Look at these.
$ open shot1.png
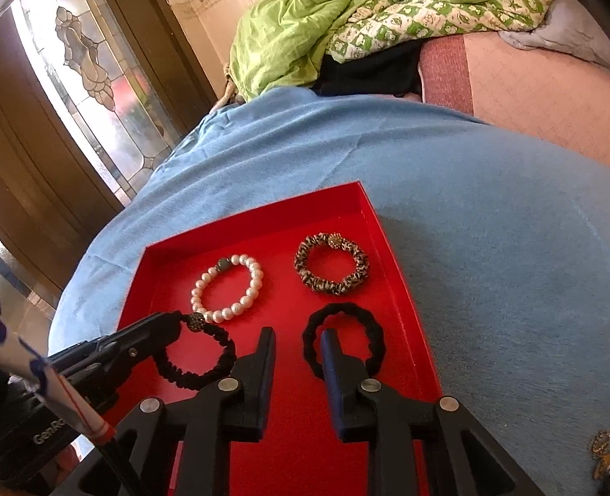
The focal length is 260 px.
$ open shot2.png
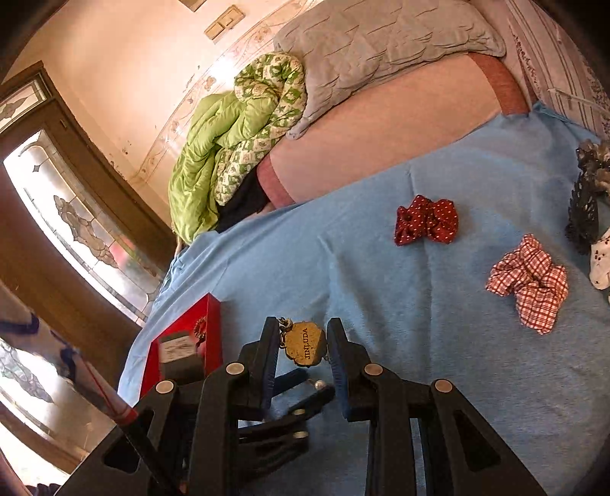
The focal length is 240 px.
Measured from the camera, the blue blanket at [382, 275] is 283 millimetres away.
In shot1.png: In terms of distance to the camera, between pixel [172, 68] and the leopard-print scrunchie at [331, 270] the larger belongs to pixel [172, 68].
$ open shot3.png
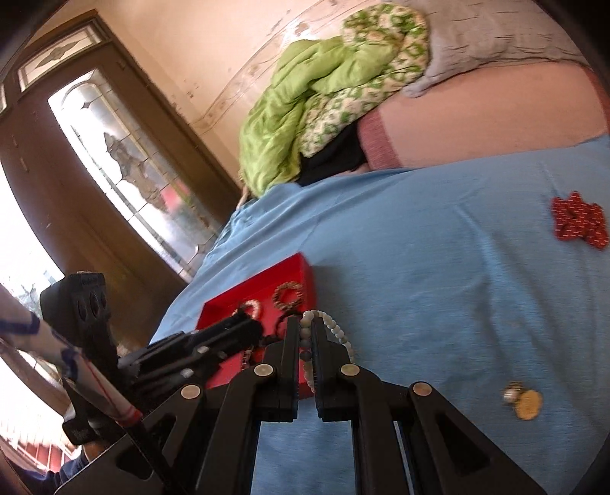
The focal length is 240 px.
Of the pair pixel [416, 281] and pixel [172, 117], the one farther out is pixel [172, 117].
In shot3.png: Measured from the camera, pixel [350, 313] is 283 millimetres away.
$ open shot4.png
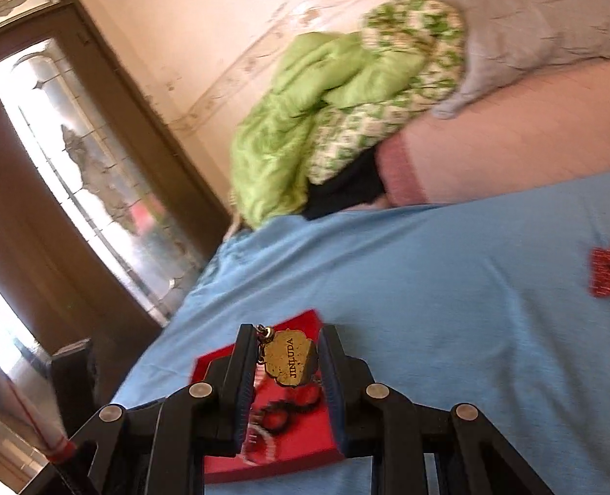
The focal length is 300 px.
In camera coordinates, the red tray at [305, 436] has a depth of 293 millimetres.
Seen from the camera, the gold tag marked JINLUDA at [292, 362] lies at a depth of 113 millimetres.
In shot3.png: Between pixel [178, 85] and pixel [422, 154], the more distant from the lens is pixel [178, 85].
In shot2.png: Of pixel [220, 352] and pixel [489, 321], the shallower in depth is pixel [489, 321].
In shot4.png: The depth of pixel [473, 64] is 412 millimetres.
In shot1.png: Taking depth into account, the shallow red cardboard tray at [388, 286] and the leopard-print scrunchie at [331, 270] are 47 millimetres apart.
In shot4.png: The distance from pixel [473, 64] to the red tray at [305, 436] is 648 millimetres.
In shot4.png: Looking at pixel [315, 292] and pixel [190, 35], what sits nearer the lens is pixel [315, 292].
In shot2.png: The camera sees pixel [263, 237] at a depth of 609 millimetres.
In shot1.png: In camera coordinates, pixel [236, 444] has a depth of 128 millimetres.
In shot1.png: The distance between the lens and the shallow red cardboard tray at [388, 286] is 181 millimetres.
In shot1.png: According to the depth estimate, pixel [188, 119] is 893 millimetres from the camera.
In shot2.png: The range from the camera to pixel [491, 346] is 141 millimetres.
